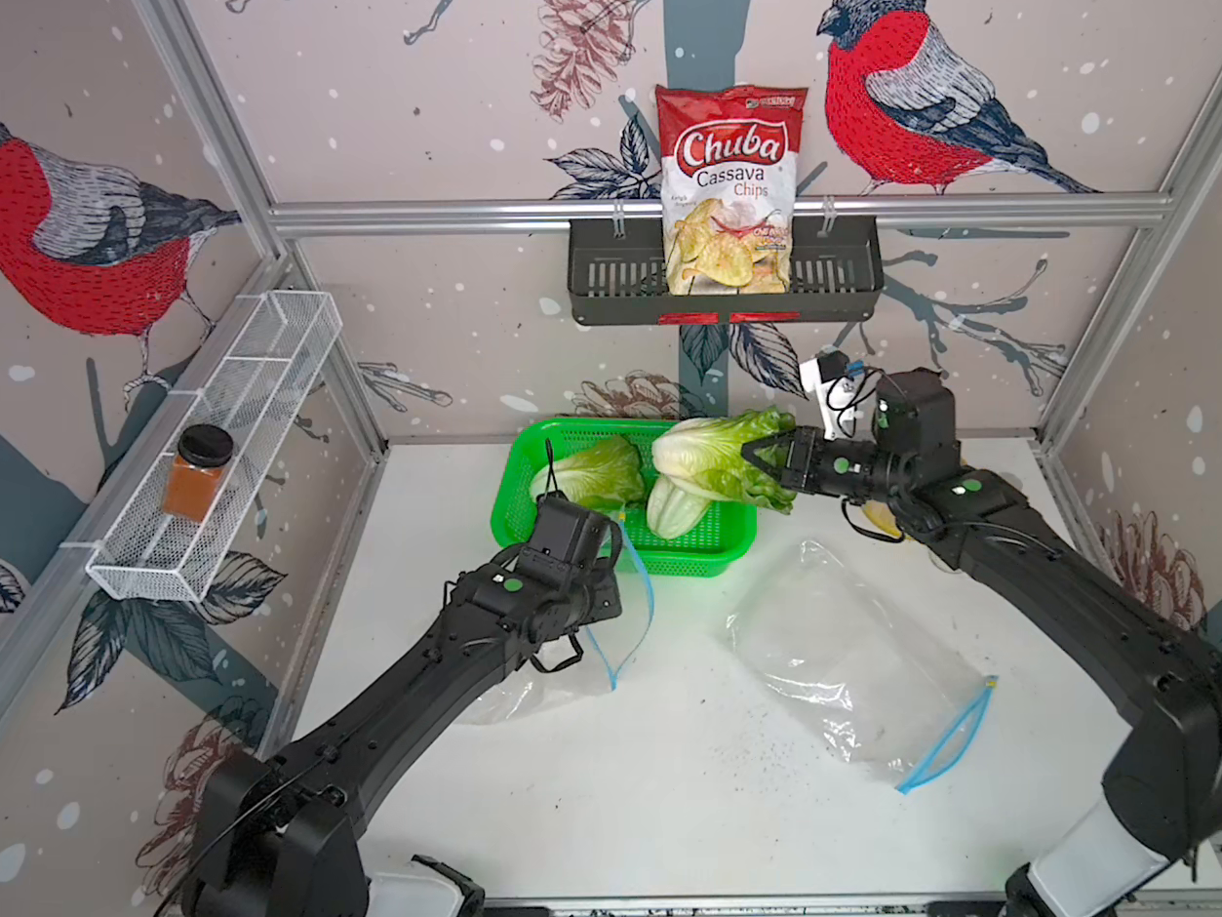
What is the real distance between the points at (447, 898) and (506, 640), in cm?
26.6
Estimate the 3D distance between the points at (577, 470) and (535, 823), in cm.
48.6
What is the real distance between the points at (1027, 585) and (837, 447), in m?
0.227
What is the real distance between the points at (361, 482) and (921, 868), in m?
1.043
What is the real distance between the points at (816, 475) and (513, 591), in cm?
31.8
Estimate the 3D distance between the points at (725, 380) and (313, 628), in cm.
75.6
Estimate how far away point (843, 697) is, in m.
0.878
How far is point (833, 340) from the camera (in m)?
1.171
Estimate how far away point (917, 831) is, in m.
0.831
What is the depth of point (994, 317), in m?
1.137
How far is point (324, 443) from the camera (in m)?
1.139
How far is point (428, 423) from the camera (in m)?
1.253
